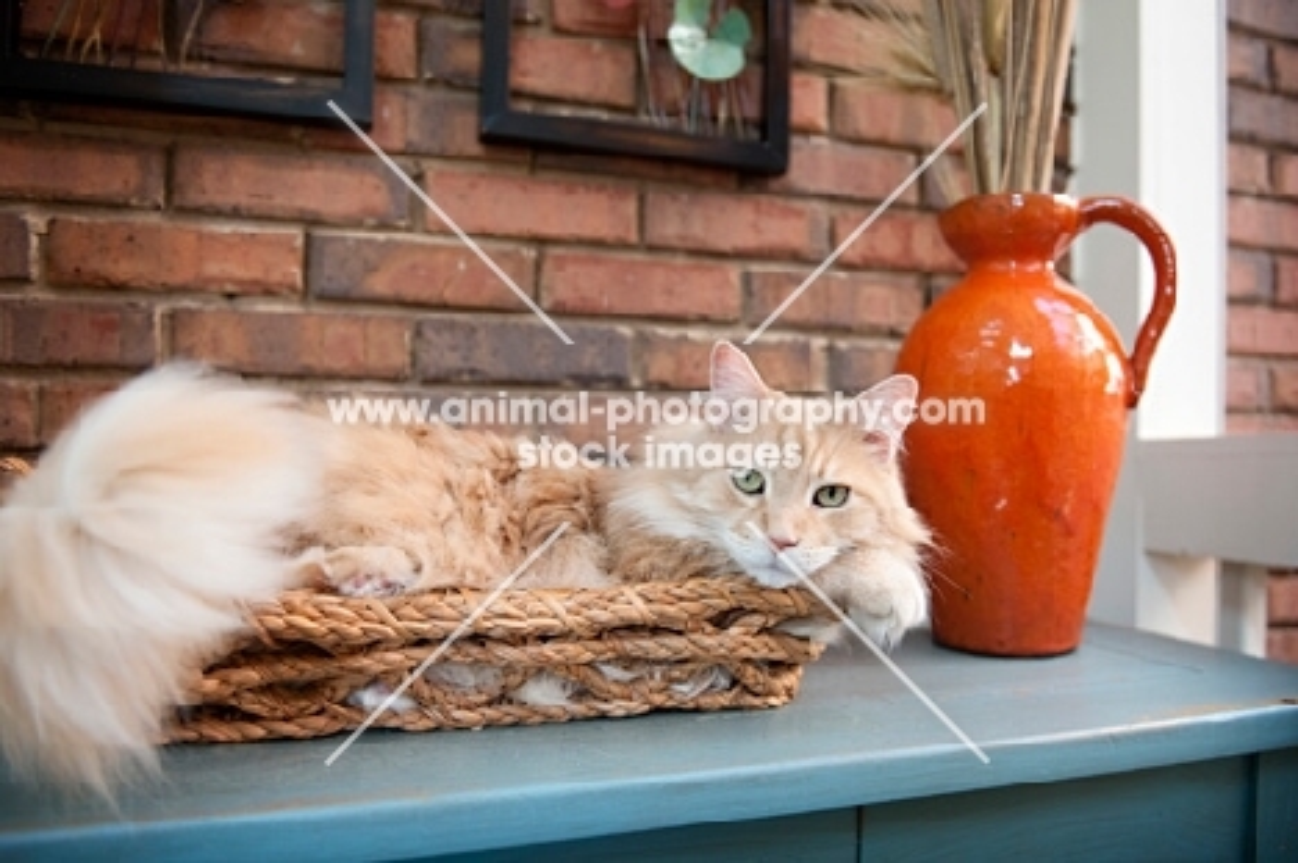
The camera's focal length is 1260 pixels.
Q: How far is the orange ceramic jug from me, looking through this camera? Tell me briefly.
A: Roughly 963 mm.
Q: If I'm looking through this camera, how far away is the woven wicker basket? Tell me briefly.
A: I'd estimate 762 mm.
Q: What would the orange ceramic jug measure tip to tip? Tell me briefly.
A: It's about 358 mm long.
